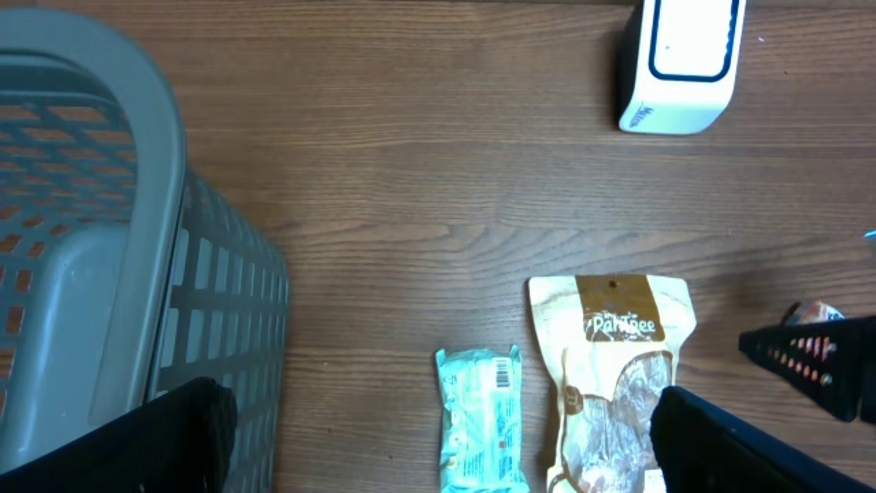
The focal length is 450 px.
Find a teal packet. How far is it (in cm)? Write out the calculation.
Pixel: (479, 374)
Edge pixels: (443, 423), (520, 419)
Apparent size = sqrt((520 - 443)**2 + (423 - 419)**2) = 77 px
True size ~ 6.8 cm
Depth = focal length * true size / apparent size = 450 * 6.8 / 77 = 39.7 cm
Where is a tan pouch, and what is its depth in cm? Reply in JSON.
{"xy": [616, 321], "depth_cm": 39.0}
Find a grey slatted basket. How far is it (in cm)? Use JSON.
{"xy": [144, 281], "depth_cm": 13.1}
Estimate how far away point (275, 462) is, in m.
0.404
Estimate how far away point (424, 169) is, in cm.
45.2
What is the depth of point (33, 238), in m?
0.357
